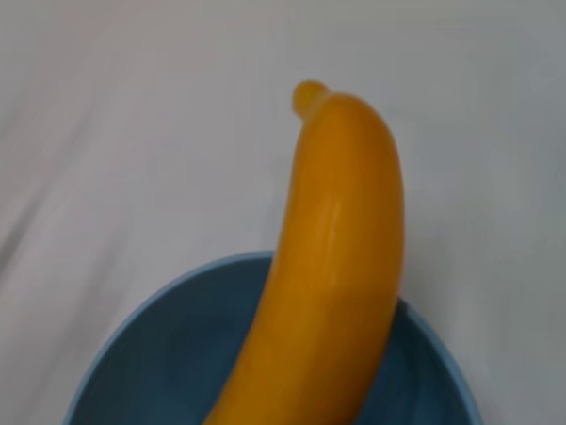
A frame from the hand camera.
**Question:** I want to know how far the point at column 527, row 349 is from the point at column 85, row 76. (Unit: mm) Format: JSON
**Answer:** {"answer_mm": 344}

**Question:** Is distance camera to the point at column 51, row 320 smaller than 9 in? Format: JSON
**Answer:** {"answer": false}

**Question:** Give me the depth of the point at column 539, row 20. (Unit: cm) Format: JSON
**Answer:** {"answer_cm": 30}

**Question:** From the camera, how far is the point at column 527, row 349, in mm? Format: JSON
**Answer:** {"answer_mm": 233}

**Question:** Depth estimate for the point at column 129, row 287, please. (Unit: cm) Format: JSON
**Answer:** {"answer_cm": 32}

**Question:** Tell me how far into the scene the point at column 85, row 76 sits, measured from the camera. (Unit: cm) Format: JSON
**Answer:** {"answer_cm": 42}

